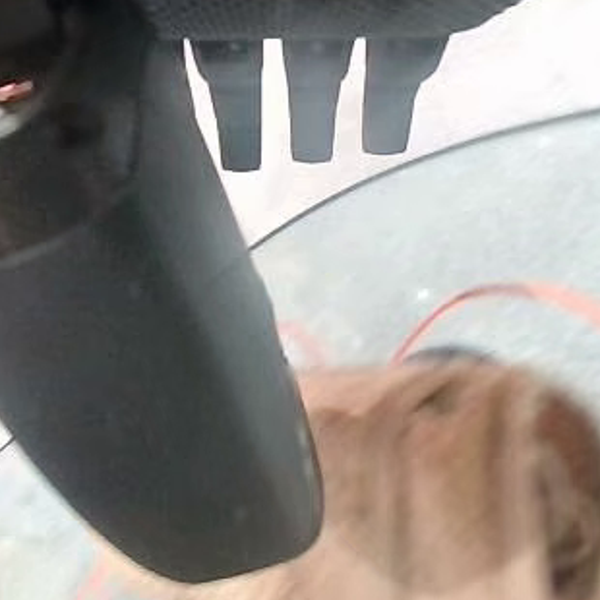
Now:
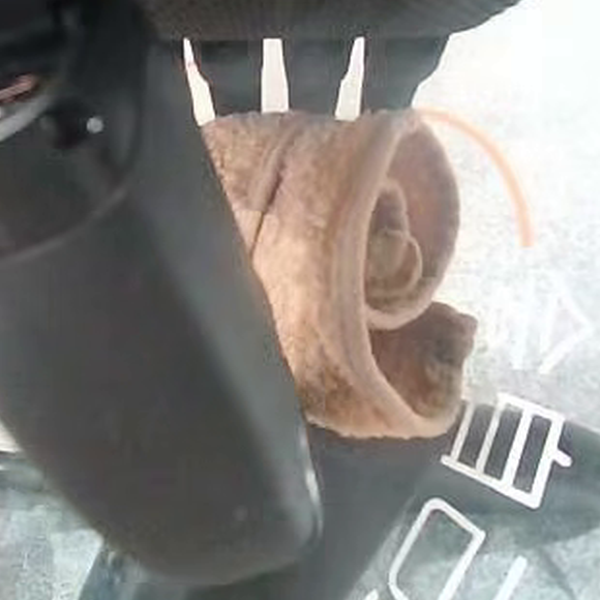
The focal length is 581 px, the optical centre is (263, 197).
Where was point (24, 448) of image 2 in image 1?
on the gripper
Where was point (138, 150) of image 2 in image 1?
on the gripper
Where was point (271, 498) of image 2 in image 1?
on the gripper
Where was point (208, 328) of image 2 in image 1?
on the gripper
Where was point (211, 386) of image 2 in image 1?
on the gripper
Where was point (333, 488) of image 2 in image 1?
out of view
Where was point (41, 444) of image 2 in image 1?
on the gripper
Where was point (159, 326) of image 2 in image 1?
on the gripper
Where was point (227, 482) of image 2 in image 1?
on the gripper
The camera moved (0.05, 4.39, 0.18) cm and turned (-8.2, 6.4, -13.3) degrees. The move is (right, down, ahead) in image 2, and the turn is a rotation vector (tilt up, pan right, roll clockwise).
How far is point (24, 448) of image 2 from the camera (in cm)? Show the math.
Match in image 1: it moves with the camera, so can't triangulate
Depth ≈ 6.5 cm
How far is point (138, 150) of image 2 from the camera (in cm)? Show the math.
Match in image 1: it moves with the camera, so can't triangulate
Depth ≈ 5.2 cm
